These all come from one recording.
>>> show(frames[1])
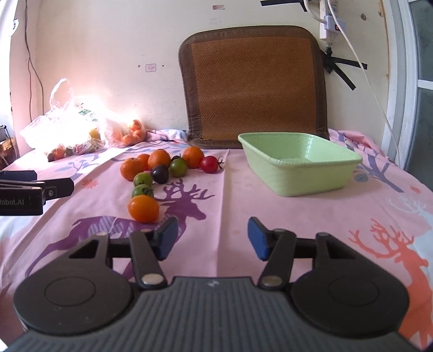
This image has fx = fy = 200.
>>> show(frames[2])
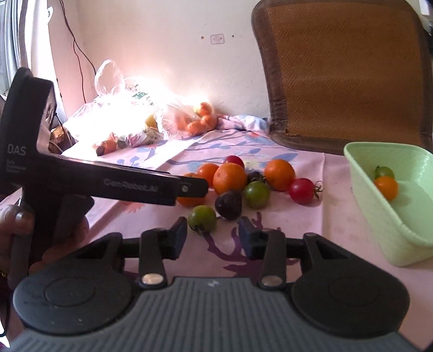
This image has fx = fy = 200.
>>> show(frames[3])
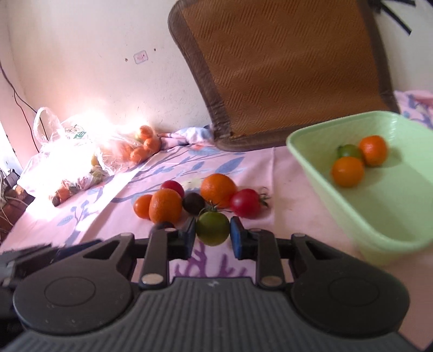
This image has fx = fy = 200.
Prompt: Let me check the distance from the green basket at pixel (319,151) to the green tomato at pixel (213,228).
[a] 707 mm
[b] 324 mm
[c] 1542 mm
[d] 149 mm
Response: [d] 149 mm

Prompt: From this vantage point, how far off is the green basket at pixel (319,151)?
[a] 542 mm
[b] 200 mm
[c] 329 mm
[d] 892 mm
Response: [b] 200 mm

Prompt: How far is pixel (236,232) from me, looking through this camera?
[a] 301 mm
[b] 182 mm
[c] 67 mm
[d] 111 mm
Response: [d] 111 mm

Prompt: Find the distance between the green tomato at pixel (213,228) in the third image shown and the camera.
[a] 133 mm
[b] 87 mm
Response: [a] 133 mm

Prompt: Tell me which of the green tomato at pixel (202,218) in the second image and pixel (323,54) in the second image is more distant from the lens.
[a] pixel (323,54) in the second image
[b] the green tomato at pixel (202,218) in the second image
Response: [a] pixel (323,54) in the second image

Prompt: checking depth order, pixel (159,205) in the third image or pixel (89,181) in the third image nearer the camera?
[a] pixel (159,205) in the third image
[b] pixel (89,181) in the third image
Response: [a] pixel (159,205) in the third image

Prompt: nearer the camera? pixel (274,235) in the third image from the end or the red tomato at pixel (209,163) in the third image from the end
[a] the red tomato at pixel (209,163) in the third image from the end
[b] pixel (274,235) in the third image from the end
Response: [b] pixel (274,235) in the third image from the end

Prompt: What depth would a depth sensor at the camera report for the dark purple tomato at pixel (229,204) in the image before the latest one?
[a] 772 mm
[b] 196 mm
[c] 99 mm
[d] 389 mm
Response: [b] 196 mm

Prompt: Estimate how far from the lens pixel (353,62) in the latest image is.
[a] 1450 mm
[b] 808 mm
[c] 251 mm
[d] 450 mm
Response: [c] 251 mm

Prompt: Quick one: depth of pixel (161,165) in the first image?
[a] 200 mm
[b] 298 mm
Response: [b] 298 mm

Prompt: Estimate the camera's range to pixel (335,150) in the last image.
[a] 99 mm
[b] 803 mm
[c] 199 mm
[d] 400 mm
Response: [c] 199 mm

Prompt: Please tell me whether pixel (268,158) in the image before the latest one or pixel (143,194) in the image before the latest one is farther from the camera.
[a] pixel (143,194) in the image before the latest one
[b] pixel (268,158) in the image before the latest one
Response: [b] pixel (268,158) in the image before the latest one

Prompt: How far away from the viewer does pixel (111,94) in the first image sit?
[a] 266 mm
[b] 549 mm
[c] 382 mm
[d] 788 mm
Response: [b] 549 mm

